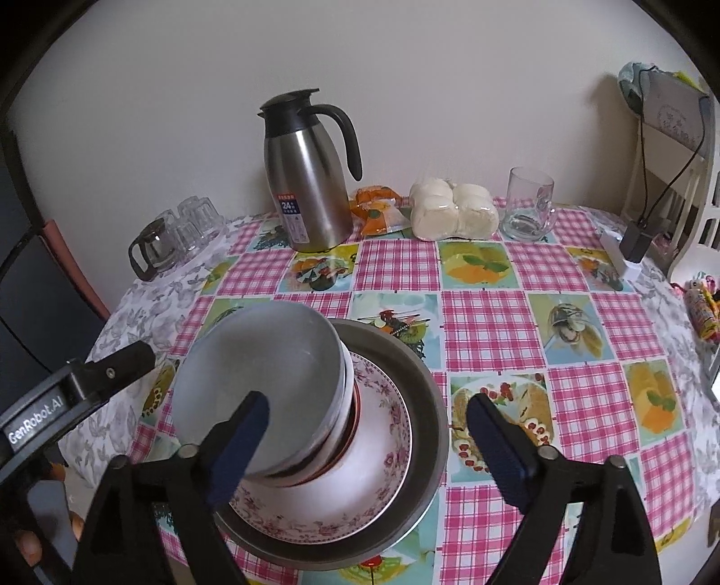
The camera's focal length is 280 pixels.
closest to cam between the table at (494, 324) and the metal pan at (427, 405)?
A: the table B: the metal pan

B: the metal pan

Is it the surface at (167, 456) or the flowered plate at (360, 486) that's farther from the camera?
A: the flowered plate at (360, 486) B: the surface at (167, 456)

B: the surface at (167, 456)

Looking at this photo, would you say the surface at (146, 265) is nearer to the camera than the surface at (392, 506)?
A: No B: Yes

A: No

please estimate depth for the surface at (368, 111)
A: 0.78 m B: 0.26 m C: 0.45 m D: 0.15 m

C: 0.45 m

